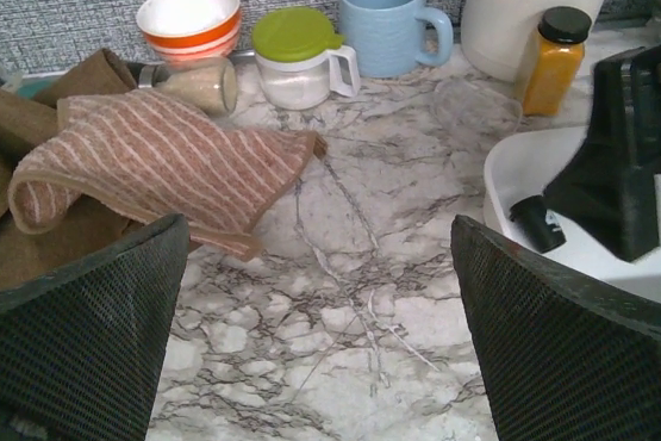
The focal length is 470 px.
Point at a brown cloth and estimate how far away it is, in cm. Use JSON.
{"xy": [141, 150], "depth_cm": 35.7}
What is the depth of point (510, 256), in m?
0.105
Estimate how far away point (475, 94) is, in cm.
51.4
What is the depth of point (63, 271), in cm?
9.6
